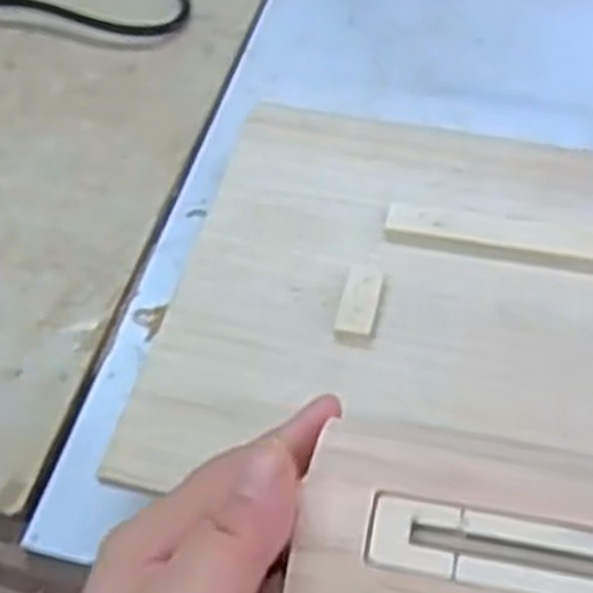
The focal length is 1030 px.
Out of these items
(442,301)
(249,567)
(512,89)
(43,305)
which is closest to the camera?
(249,567)

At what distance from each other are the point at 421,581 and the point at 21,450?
240mm

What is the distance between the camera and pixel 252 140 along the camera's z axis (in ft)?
1.628

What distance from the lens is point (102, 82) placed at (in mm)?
576

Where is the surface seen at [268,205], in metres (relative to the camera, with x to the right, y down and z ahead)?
(-0.013, -0.042, 0.473)

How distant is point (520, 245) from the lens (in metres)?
0.448

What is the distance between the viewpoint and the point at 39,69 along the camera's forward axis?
0.584 m

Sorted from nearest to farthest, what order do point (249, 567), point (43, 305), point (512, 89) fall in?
point (249, 567)
point (43, 305)
point (512, 89)

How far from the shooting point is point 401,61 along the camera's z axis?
22.71 inches

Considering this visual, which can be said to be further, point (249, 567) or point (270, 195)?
point (270, 195)

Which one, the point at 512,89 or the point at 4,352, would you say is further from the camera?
the point at 512,89

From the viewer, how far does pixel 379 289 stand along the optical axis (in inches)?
17.33

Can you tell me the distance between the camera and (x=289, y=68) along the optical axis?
1.882ft

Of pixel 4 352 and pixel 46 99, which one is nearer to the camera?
pixel 4 352

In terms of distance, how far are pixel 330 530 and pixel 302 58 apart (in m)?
0.377

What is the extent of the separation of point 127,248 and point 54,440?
105 mm

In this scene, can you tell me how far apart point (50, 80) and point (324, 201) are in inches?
8.05

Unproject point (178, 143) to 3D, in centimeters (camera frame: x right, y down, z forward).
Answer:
(-6.3, -8.2, 54.4)

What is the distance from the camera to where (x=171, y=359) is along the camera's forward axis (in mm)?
435

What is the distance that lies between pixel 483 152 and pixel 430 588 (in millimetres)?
276

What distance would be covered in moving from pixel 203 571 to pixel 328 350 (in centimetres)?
20.7

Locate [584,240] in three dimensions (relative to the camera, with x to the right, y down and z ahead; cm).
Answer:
(12.5, -2.5, 44.4)

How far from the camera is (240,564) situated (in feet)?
0.782
